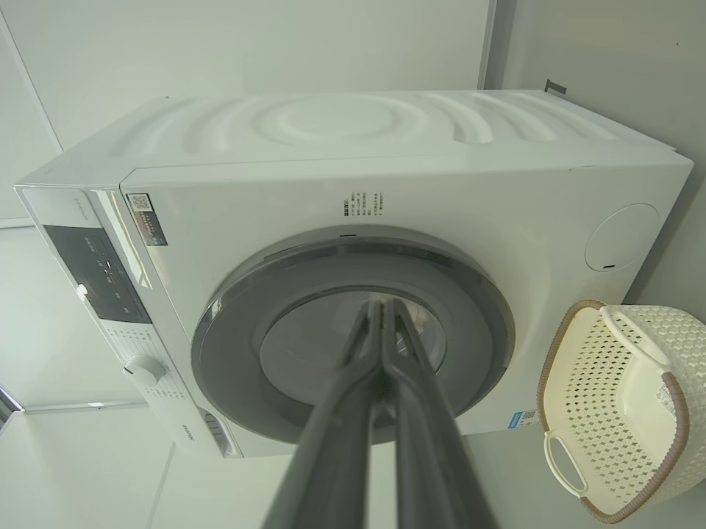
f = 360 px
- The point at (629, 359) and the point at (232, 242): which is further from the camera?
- the point at (629, 359)
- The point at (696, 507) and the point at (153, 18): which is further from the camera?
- the point at (153, 18)
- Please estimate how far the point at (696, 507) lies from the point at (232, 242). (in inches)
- 27.9 inches
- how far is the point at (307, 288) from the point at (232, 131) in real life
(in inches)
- 9.2 inches
